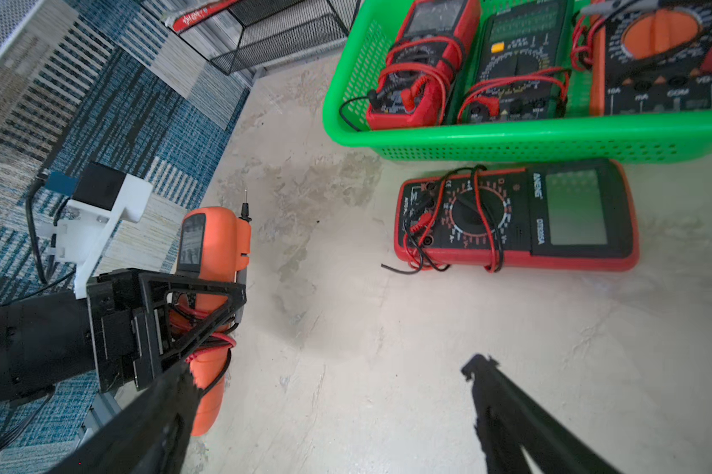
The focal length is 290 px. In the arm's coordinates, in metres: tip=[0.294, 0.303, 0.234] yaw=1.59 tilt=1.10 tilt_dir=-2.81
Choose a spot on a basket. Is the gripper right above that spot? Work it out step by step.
Basket: pixel (646, 137)
Where the gripper would land: (463, 397)
Error right in the picture ≈ 0.155 m
Error up in the picture ≈ 0.127 m
Picture right, in the arm's axes = (cos(yaw), sin(yaw)) = (cos(1.59), sin(1.59)) = (-0.019, 1.000)
Picture up, in the arm's axes = (-sin(yaw), cos(yaw)) = (-1.000, -0.019)
Move = error right × picture right + error up × picture up = 0.155 × (-0.019, 1.000) + 0.127 × (-1.000, -0.019) = (-0.130, 0.153) m
New position = tip + move = (0.294, 0.303) + (-0.130, 0.153) = (0.164, 0.456) m
Length of the move = √((-0.130)² + 0.153²) = 0.201 m
Lined up (within 0.02 m)? 0.201 ≥ 0.02, so no
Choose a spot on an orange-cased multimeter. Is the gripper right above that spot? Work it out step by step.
Orange-cased multimeter: pixel (637, 84)
Where the gripper would land: (463, 397)
Error right in the picture ≈ 0.194 m
Error up in the picture ≈ 0.207 m
Picture right, in the arm's axes = (cos(yaw), sin(yaw)) = (cos(1.59), sin(1.59)) = (-0.019, 1.000)
Picture up, in the arm's axes = (-sin(yaw), cos(yaw)) = (-1.000, -0.019)
Move = error right × picture right + error up × picture up = 0.194 × (-0.019, 1.000) + 0.207 × (-1.000, -0.019) = (-0.211, 0.190) m
New position = tip + move = (0.294, 0.303) + (-0.211, 0.190) = (0.083, 0.493) m
Length of the move = √((-0.211)² + 0.190²) = 0.284 m
Lined up (within 0.02 m)? 0.284 ≥ 0.02, so no
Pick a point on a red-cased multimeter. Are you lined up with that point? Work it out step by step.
Red-cased multimeter: pixel (428, 52)
Where the gripper would land: (463, 397)
Error right in the picture ≈ 0.051 m (measured in the arm's xy plane; from this camera angle, the point appears left of the landing spot)
Error up in the picture ≈ 0.303 m
Picture right, in the arm's axes = (cos(yaw), sin(yaw)) = (cos(1.59), sin(1.59)) = (-0.019, 1.000)
Picture up, in the arm's axes = (-sin(yaw), cos(yaw)) = (-1.000, -0.019)
Move = error right × picture right + error up × picture up = 0.051 × (-0.019, 1.000) + 0.303 × (-1.000, -0.019) = (-0.304, 0.045) m
New position = tip + move = (0.294, 0.303) + (-0.304, 0.045) = (-0.010, 0.348) m
Length of the move = √((-0.304)² + 0.045²) = 0.307 m
Lined up (within 0.02 m)? 0.307 ≥ 0.02, so no
